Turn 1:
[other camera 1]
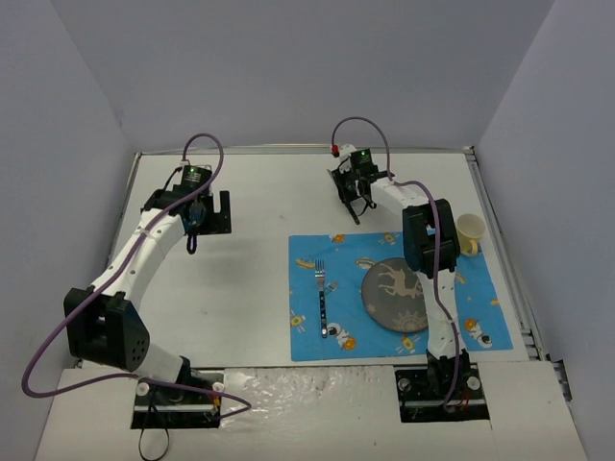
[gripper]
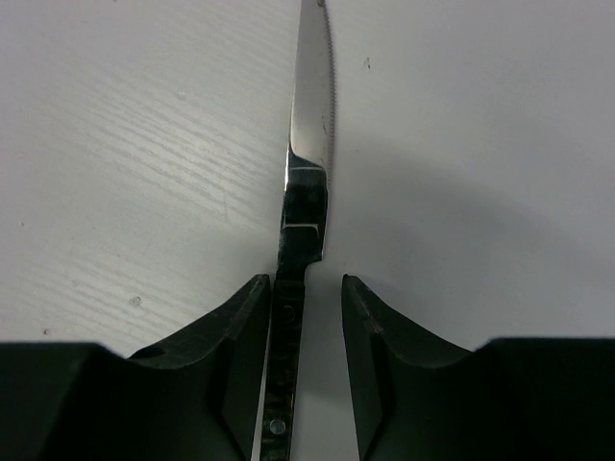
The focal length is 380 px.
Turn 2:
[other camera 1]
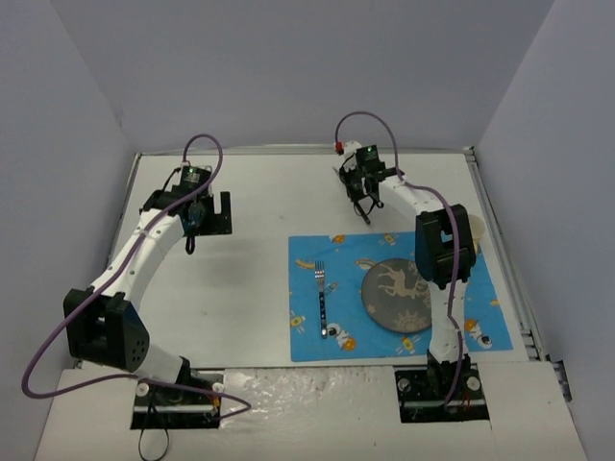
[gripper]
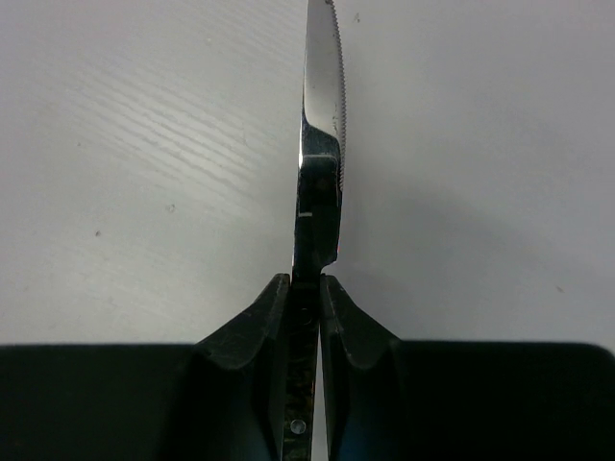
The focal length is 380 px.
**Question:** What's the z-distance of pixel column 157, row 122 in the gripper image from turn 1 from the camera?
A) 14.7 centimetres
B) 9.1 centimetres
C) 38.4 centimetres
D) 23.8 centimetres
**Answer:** A

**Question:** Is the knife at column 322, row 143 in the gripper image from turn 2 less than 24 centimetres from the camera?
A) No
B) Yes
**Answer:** B

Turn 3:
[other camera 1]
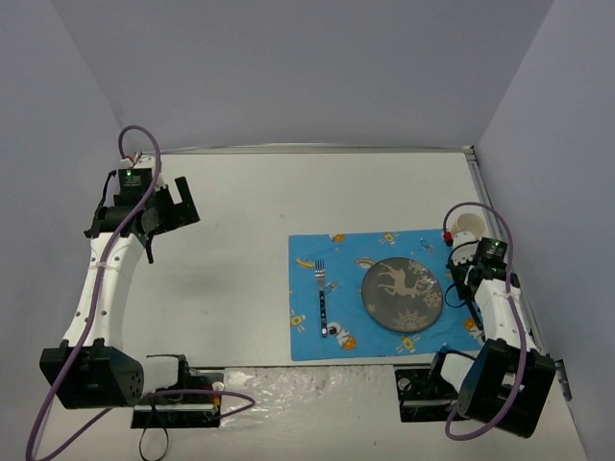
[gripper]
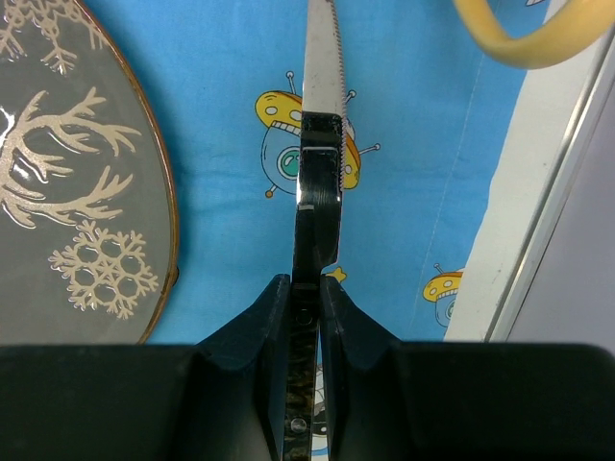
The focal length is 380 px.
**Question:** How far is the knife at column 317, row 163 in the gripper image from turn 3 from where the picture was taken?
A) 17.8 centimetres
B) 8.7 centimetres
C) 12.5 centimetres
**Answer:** C

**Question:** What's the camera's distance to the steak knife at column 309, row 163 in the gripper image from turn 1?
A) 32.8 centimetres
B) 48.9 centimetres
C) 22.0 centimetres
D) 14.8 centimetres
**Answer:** D

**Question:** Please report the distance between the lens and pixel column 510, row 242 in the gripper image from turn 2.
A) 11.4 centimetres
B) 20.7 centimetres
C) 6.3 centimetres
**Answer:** B

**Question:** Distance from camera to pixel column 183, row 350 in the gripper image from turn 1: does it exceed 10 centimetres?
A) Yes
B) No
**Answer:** B

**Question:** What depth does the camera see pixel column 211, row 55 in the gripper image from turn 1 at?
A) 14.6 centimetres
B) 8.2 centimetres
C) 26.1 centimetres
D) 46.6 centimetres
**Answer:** A

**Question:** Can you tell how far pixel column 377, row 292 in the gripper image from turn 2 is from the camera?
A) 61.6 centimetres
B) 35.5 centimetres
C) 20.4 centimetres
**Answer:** C

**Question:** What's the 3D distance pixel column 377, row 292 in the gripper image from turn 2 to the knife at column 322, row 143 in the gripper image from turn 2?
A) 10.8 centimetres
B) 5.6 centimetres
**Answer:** A

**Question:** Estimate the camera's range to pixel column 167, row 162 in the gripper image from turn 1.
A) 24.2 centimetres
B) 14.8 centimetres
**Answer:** B

